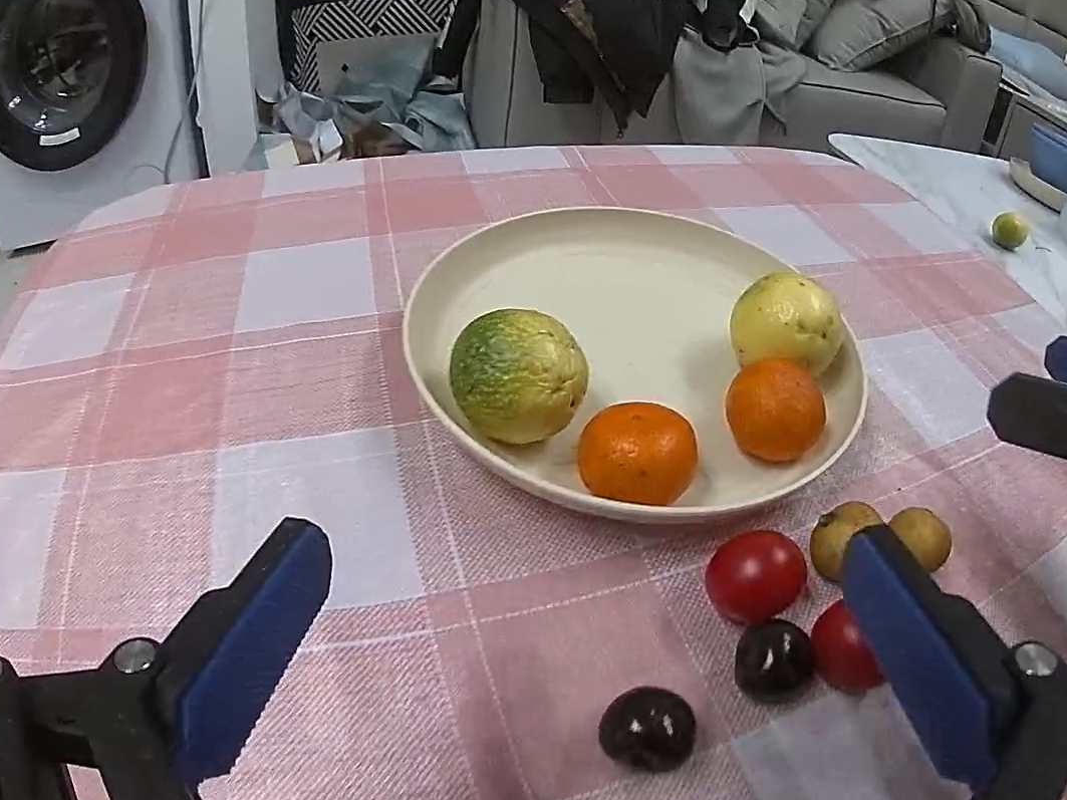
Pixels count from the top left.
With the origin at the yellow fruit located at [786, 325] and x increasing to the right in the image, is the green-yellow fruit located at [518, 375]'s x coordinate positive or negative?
Negative
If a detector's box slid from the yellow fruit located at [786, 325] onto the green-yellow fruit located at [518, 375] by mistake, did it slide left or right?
Left
